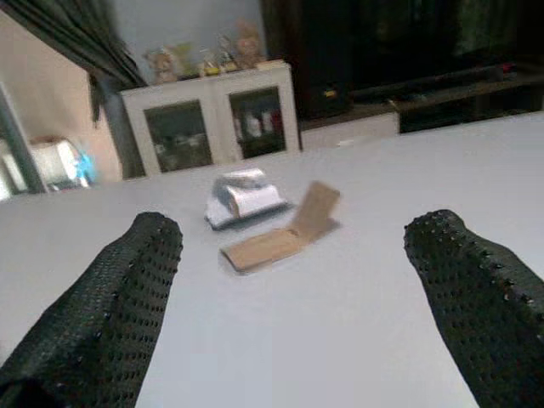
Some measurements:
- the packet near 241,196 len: 9.4 centimetres
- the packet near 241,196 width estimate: 6.5 centimetres
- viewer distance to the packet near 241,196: 42.5 centimetres
